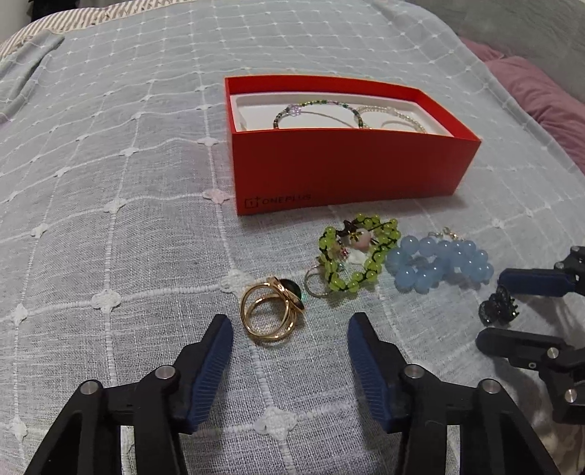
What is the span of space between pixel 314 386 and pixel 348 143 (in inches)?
4.51

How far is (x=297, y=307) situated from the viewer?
113 mm

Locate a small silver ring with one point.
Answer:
[314, 285]

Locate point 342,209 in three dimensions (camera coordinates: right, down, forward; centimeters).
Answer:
(3.1, -2.2, 15.9)

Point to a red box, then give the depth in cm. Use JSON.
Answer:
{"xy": [343, 175], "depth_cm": 14.4}

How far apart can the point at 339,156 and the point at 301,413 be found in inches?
4.79

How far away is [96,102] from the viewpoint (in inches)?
9.31

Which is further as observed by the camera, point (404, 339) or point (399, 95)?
point (399, 95)

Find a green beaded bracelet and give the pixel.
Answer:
(314, 111)

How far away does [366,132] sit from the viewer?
0.123 metres

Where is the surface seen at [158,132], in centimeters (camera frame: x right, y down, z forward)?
(-11.5, -9.7, 19.1)

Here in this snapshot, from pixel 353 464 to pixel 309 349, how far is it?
5.1 centimetres

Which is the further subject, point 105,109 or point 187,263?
point 105,109

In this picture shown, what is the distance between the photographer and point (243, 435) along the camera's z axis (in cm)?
7.6

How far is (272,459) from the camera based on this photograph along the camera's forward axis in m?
0.071

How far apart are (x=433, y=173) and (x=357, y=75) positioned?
11.07 inches

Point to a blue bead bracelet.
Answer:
[438, 263]

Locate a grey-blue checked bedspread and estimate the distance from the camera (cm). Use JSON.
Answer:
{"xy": [109, 183], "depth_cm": 15.0}

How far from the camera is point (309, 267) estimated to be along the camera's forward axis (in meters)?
0.130

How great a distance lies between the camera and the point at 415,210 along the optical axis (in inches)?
6.50

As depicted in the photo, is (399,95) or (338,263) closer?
(338,263)

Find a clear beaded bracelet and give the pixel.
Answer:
(393, 113)

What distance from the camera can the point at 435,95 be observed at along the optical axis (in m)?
0.331
